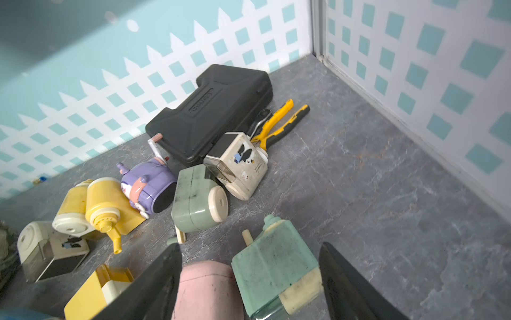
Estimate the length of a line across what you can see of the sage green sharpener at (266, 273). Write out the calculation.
Physical size ≈ 7.7 cm
Edge pixels: (240, 291), (307, 246)
Size in the image = √((307 − 240)² + (291 − 246)²) = 81 px
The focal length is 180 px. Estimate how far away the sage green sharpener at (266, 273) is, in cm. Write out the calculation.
Depth = focal length × physical size / size in the image = 180 × 7.7 / 81 = 17.1 cm
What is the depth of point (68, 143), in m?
0.52
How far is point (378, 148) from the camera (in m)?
0.27
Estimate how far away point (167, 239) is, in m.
0.29
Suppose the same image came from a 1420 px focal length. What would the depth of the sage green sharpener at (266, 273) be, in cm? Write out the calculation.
Depth = focal length × physical size / size in the image = 1420 × 7.7 / 81 = 135.0 cm
